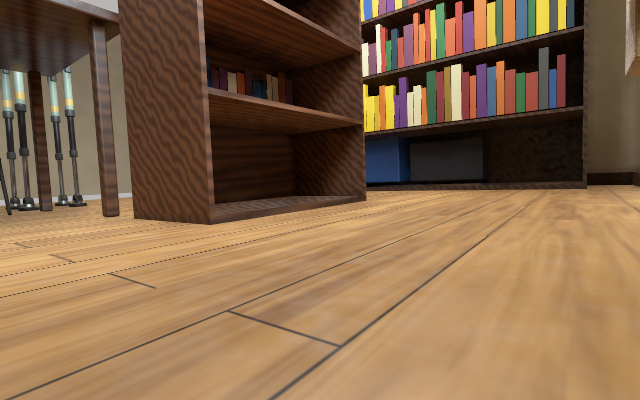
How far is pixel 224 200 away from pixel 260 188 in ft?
0.74

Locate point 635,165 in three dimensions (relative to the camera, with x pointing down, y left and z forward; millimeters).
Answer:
(-215, -1962, 2135)

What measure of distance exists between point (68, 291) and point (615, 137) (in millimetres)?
2853

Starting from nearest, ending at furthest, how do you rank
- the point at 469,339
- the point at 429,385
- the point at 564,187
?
the point at 429,385, the point at 469,339, the point at 564,187

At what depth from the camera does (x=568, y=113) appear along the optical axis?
202.5cm

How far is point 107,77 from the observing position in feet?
4.36

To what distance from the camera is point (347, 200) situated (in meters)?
1.55

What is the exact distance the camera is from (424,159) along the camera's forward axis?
264.7cm

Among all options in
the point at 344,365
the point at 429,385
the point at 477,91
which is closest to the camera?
the point at 429,385

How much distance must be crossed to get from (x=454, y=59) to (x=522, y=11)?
17.10 inches

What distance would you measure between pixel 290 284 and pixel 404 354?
18.8 cm

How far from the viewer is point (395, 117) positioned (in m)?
2.56

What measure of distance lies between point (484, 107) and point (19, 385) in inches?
96.14

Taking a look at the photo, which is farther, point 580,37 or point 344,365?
point 580,37

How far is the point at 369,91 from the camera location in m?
3.06

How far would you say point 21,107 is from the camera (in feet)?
6.44

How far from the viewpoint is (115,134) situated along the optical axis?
18.354 feet

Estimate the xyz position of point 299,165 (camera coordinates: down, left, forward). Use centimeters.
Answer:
(-19.2, 11.4, 191.0)

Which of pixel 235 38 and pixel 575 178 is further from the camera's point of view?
pixel 575 178

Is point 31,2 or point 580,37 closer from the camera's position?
point 31,2

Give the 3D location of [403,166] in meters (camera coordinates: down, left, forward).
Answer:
(-0.271, -0.675, 2.778)

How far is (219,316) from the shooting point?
31.1 centimetres

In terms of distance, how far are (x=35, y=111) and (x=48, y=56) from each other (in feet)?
1.15
